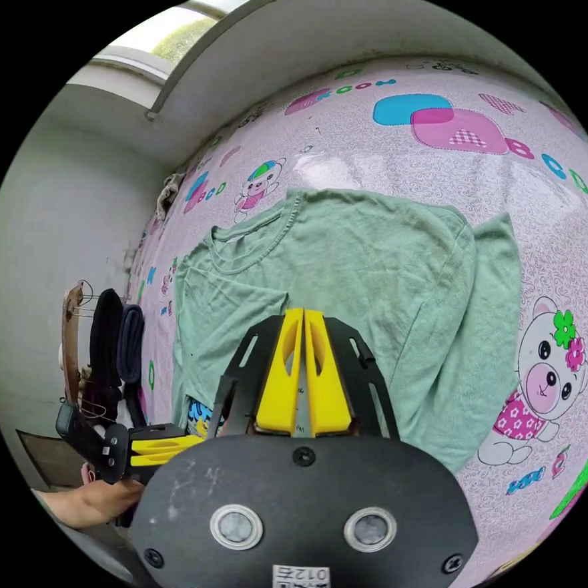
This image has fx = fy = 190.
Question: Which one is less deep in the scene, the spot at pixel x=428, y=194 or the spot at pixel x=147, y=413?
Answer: That's the spot at pixel x=428, y=194.

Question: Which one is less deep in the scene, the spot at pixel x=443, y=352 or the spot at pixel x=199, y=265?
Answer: That's the spot at pixel x=443, y=352.

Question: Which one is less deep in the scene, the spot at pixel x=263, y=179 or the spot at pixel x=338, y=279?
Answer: That's the spot at pixel x=338, y=279.

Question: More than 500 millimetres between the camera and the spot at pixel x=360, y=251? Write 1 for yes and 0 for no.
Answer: 0

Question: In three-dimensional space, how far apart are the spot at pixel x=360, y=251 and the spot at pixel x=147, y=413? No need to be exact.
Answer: Best guess: 1148 millimetres.

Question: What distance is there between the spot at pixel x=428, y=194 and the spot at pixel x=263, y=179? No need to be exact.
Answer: Close to 433 millimetres.

